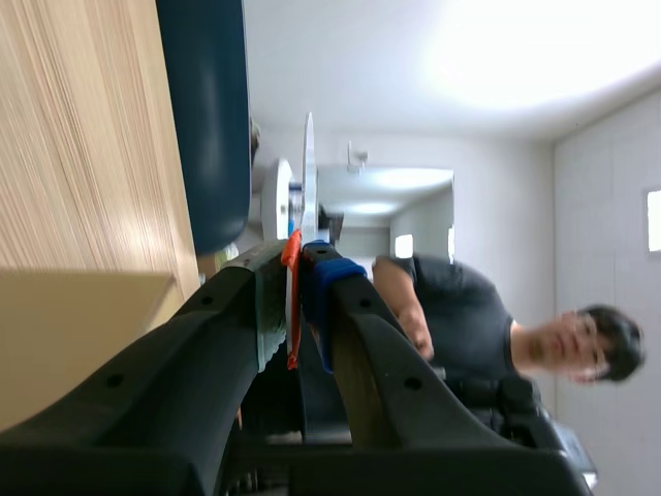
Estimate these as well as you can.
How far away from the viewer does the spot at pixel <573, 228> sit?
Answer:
Approximately 2526mm.
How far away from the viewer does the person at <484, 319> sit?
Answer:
Approximately 1083mm.
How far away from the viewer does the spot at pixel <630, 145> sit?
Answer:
Approximately 2120mm.
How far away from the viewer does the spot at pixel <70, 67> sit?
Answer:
Approximately 274mm.
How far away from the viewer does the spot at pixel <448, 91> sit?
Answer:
Approximately 2111mm.
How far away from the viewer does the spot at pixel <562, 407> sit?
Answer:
Approximately 2560mm.
